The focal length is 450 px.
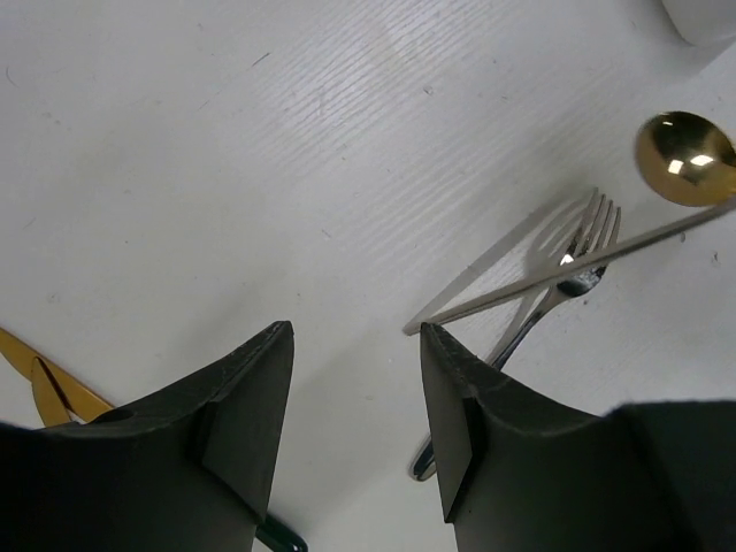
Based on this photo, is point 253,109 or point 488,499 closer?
point 488,499

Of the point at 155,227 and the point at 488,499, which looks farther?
the point at 155,227

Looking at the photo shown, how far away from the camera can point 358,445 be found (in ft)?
0.81

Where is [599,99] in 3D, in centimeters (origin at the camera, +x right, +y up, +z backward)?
(12.3, 9.8, -23.9)

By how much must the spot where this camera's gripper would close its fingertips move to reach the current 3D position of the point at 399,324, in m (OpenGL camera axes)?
(0.021, -0.006, -0.092)

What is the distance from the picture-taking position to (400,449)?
0.828 feet

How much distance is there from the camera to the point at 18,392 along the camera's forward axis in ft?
0.71

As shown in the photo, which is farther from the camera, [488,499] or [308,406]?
[308,406]

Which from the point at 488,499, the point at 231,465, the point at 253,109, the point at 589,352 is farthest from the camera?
the point at 589,352

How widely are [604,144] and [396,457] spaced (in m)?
0.21

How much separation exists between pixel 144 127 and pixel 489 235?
178 millimetres

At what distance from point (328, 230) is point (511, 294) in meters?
0.10

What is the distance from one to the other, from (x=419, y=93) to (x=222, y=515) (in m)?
0.20

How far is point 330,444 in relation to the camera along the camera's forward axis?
0.24 metres

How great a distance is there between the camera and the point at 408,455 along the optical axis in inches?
9.99

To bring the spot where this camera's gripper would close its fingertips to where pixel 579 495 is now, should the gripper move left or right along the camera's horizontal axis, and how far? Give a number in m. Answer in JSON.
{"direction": "right", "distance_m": 0.026}

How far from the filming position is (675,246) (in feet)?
0.85

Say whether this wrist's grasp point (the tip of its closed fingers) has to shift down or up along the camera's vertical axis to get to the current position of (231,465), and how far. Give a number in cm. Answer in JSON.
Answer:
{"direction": "down", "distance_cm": 1.9}

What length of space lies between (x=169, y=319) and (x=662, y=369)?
285 millimetres

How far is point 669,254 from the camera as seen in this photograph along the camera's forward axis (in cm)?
26.1

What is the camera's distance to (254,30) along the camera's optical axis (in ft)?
0.68

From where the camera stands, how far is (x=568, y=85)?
0.23 metres

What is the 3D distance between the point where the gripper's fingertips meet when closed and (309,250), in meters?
0.09

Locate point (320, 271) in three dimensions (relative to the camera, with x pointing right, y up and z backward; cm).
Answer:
(-2.6, 0.5, -23.0)

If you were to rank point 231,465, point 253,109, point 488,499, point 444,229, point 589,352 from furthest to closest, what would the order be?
point 589,352
point 444,229
point 253,109
point 231,465
point 488,499

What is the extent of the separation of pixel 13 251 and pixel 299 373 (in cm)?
14.6

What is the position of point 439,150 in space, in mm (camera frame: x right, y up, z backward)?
(35, 68, -230)
